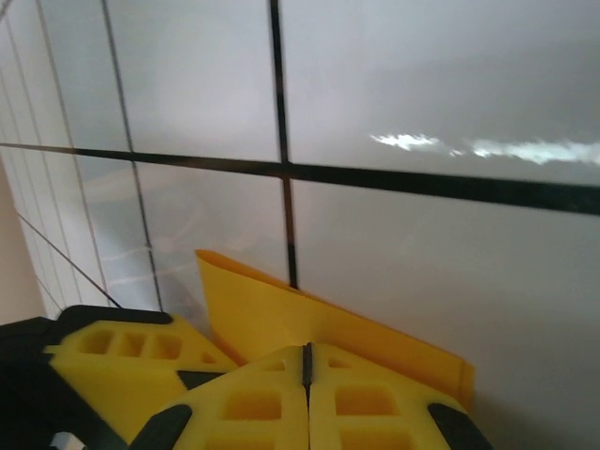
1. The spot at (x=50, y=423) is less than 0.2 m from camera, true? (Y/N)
Y
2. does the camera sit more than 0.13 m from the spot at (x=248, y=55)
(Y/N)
N
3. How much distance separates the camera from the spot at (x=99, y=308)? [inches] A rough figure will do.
5 in
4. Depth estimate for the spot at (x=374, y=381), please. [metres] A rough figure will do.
0.07 m
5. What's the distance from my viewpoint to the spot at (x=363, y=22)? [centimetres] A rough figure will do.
7 cm
